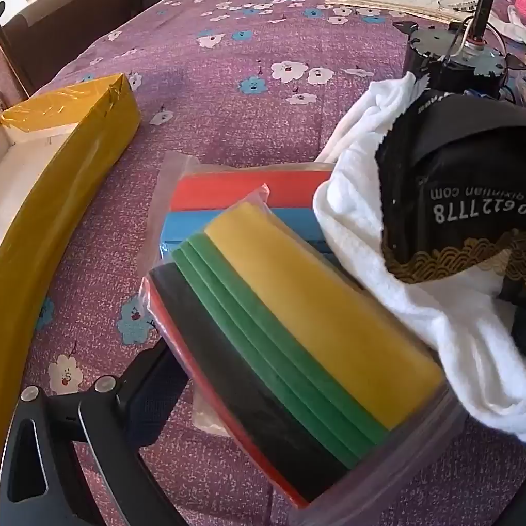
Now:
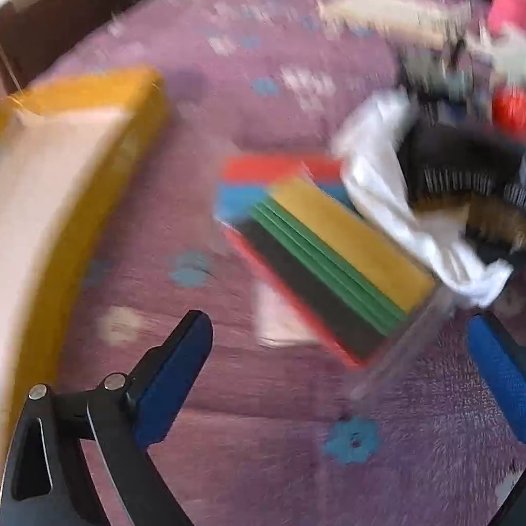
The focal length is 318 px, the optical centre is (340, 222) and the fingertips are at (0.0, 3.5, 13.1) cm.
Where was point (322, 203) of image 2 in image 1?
[274, 242]
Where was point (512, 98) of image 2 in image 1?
out of view
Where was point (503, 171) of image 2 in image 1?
out of view
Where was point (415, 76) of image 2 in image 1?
[428, 53]
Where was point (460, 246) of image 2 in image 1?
[490, 327]
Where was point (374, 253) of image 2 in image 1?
[346, 326]
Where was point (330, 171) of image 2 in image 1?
[306, 188]
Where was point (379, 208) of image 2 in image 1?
[359, 251]
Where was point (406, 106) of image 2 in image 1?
[413, 92]
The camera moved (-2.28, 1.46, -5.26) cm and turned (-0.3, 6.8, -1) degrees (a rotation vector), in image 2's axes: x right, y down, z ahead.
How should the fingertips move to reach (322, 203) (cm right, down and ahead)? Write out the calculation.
Same point in image 1: (274, 242)
Lens distortion: small
Corrected for the turn = (274, 242) rotated by (0.3, -6.8, 1) degrees = (233, 239)
Parallax in x = 233 - 322 = -89 px
Pixels from centre = 233 - 340 = -107 px
Depth = (focal length * move right - pixels from centre * move ahead) / parallax = (318 * (-2.28) - (-107) * (-5.26)) / (-89) = (-725.04 - 562.82) / (-89) = -1287.86 / (-89) = 14.5 cm
Right of the camera = (x - centre x) * depth / focal length = (322 - 340) * 14.5 / 318 = -0.8 cm
Down from the camera = (y - centre y) * depth / focal length = (203 - 222) * 14.5 / 318 = -0.9 cm
Offset = (right, down, depth) - fingertips = (-0.8, -0.9, 14.5) - (0.0, 3.5, 13.1) = (-0.8, -4.4, 1.4) cm
Between the fingers? no
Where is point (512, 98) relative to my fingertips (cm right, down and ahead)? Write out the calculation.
Same point in image 1: out of view, so can't triangulate
Depth: about 19.4 cm
Right of the camera: about 12.5 cm
Down from the camera: about -9.0 cm
Offset = (right, down, depth) - fingertips = (12.5, -9.0, 19.4) - (0.0, 3.5, 13.1) = (12.5, -12.5, 6.3) cm
Between the fingers? no
